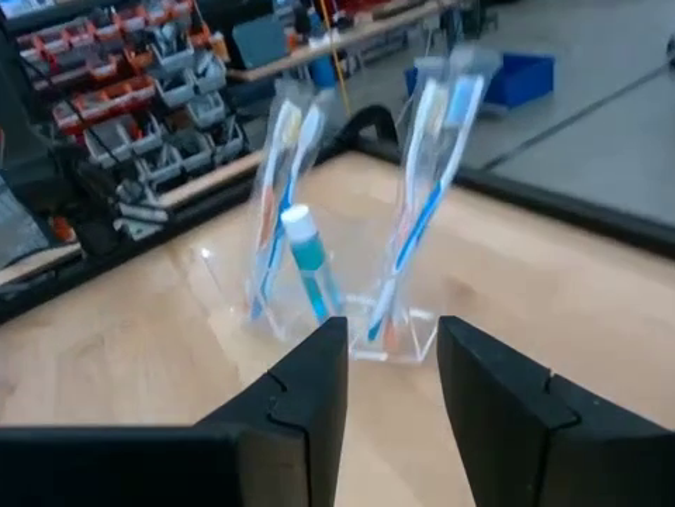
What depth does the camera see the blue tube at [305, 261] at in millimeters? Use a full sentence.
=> The estimated depth of the blue tube at [305, 261] from the camera is 348 mm.
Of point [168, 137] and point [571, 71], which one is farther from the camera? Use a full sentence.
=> Of point [571, 71] and point [168, 137], the more remote from the camera is point [571, 71].
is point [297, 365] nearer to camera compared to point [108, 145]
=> Yep
